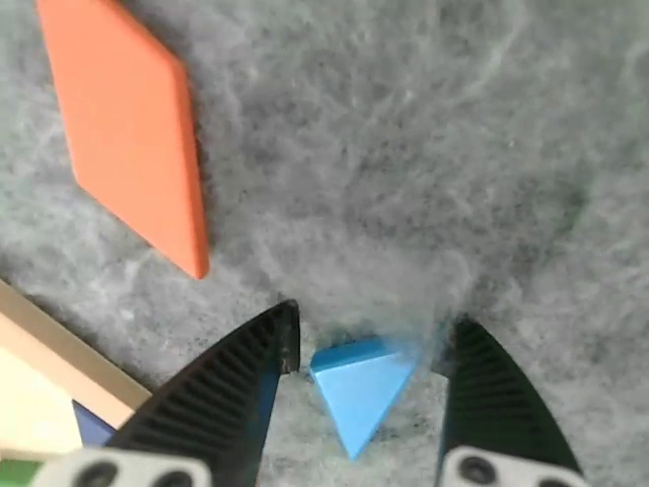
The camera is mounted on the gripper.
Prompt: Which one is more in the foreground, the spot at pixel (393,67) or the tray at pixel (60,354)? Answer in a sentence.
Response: In the comparison between the spot at pixel (393,67) and the tray at pixel (60,354), the closer to the camera is the spot at pixel (393,67).

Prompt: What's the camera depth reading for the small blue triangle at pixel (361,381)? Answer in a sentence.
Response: The small blue triangle at pixel (361,381) appears at a camera distance of 4.7 in.

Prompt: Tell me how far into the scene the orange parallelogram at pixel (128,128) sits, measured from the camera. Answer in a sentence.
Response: Seen from the camera, the orange parallelogram at pixel (128,128) lies at a depth of 3.8 in.

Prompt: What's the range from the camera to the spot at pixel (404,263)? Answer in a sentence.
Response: In this image, the depth of the spot at pixel (404,263) is roughly 4.5 in.

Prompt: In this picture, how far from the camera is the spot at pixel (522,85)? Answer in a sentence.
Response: The picture puts the spot at pixel (522,85) at a depth of 3.8 in.

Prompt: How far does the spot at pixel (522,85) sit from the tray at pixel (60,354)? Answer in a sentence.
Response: Going straight from the tray at pixel (60,354) to the spot at pixel (522,85) covers 5.1 in.

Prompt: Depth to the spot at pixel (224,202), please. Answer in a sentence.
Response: The spot at pixel (224,202) has a depth from the camera of 4.4 in.

